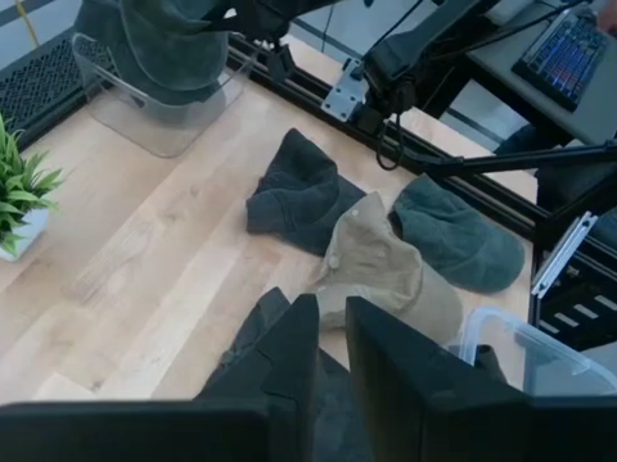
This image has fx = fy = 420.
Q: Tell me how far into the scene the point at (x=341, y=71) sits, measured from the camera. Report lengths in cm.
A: 81.4 cm.
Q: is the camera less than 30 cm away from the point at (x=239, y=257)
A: No.
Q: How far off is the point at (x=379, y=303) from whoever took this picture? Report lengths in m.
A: 0.476 m.
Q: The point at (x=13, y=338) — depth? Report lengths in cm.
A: 38.0 cm.
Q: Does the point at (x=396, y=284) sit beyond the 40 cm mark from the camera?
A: Yes.
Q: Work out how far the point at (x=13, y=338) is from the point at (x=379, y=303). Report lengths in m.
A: 0.376 m.
